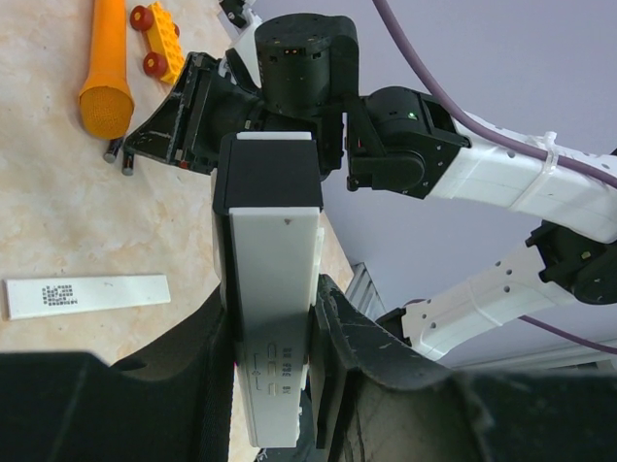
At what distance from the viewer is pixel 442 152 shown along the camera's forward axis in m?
0.32

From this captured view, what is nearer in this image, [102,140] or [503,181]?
[503,181]

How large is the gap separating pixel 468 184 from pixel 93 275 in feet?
1.04

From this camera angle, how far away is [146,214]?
0.42m

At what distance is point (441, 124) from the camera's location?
13.30 inches

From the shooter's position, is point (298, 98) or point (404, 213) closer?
point (298, 98)

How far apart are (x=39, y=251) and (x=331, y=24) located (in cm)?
27.0

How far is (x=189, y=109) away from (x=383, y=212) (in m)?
0.58

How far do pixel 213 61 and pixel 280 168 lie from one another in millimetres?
298

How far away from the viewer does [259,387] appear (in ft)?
0.43

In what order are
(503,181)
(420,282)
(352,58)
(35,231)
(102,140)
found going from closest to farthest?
(352,58)
(35,231)
(503,181)
(102,140)
(420,282)

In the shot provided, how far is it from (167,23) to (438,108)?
0.37 meters

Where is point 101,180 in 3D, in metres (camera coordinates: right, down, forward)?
(-0.195, -0.048, 0.380)

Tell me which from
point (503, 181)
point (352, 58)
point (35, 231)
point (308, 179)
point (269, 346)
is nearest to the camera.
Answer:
point (308, 179)

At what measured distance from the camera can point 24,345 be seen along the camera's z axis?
0.902ft

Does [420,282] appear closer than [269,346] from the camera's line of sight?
No

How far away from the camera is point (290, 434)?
15.9 cm

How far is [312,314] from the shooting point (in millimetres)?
111

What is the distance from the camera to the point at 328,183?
88.8 centimetres

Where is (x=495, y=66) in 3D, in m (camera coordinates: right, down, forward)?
(0.314, -0.279, 0.729)

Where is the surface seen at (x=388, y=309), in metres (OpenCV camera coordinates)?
(0.175, 0.174, 0.950)

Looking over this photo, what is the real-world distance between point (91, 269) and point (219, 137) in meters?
0.15

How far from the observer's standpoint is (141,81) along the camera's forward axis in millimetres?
479
